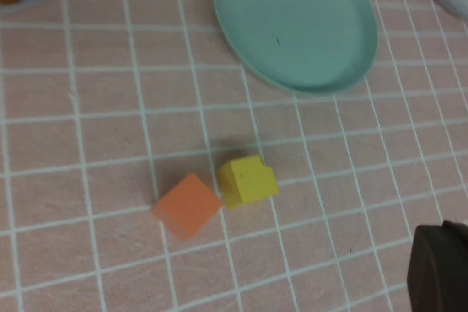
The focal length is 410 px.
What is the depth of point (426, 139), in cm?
48.7
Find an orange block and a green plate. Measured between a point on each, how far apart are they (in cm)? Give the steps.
Orange block: pixel (189, 206), depth ≈ 30.2 cm
Green plate: pixel (298, 26), depth ≈ 45.3 cm
Offset across the image ≈ 19.7 cm
Depth offset = 45.3 - 30.2 = 15.1 cm
Distance = √(offset across the image² + depth offset²) = √(19.7² + 15.1²) = 24.8 cm
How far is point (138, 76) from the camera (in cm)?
35.8
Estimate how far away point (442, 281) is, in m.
0.09
